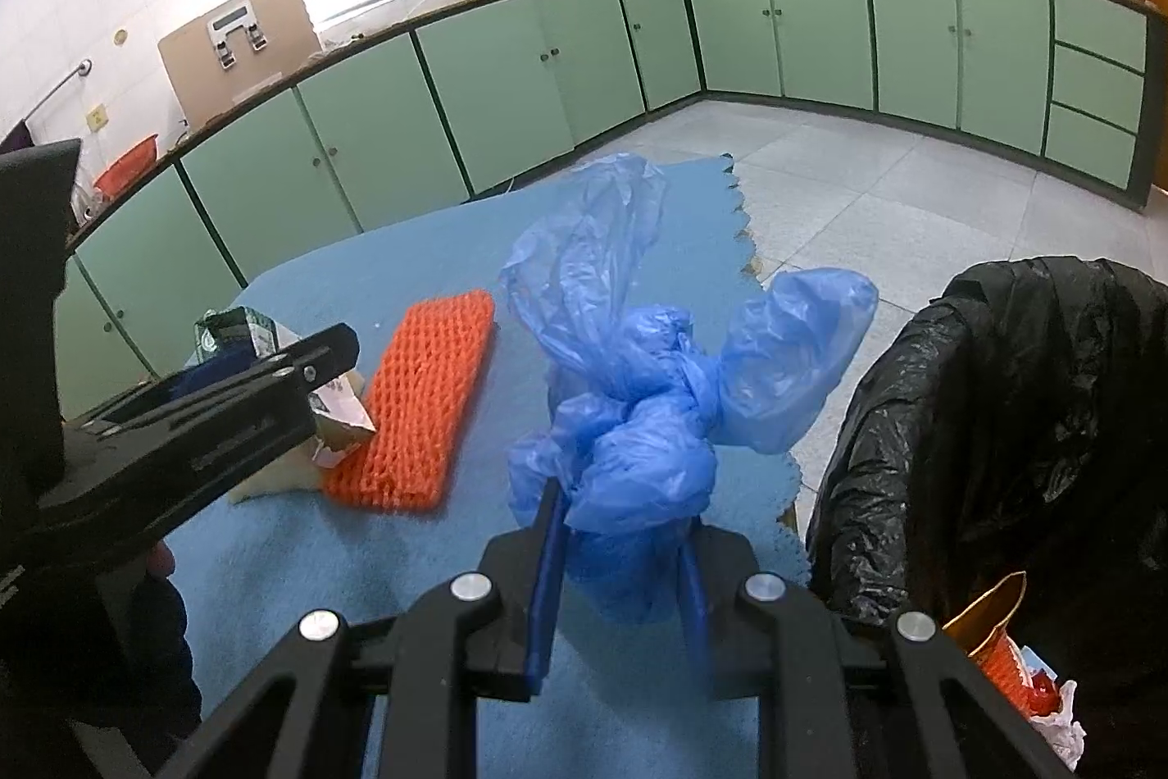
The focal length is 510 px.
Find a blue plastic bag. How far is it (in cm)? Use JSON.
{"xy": [641, 406], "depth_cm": 10.8}
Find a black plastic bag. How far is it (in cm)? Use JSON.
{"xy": [1037, 443], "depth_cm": 21.0}
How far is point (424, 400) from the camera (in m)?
0.229
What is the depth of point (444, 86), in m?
1.394
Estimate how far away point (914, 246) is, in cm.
105.2
